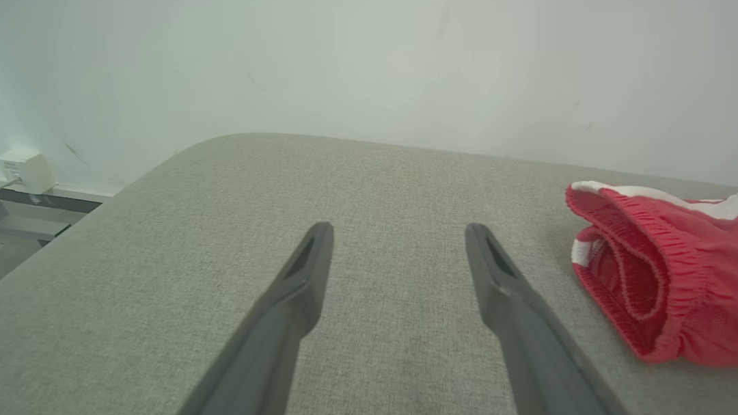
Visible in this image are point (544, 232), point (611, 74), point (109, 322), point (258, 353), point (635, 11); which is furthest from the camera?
point (611, 74)

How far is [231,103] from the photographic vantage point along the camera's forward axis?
0.63m

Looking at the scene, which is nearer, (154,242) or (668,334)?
(668,334)

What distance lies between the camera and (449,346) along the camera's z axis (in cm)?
18.1

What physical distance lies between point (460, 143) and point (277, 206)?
39.7 centimetres

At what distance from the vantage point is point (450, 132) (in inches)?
23.07

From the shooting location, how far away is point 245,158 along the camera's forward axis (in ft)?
1.26

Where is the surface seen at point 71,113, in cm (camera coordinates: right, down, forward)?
(-62.4, -19.8, 71.1)

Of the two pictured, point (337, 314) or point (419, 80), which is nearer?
point (337, 314)

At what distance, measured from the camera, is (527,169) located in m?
0.36

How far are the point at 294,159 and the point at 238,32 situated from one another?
0.33m

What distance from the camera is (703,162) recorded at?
0.53m

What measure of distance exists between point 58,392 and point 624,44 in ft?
2.32

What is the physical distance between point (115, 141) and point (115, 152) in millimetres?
28

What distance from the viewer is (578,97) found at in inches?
20.42

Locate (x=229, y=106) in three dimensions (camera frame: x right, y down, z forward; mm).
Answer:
(-259, -188, 637)

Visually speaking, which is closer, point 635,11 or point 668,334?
point 668,334

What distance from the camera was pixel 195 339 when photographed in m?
0.19

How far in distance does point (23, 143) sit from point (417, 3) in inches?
36.58

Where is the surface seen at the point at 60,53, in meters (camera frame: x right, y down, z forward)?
(-0.588, -0.294, 0.644)

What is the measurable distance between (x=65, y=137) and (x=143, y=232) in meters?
0.70

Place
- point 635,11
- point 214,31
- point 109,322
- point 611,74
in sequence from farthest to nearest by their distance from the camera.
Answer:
point 214,31 > point 611,74 > point 635,11 > point 109,322

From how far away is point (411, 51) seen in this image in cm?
53.3
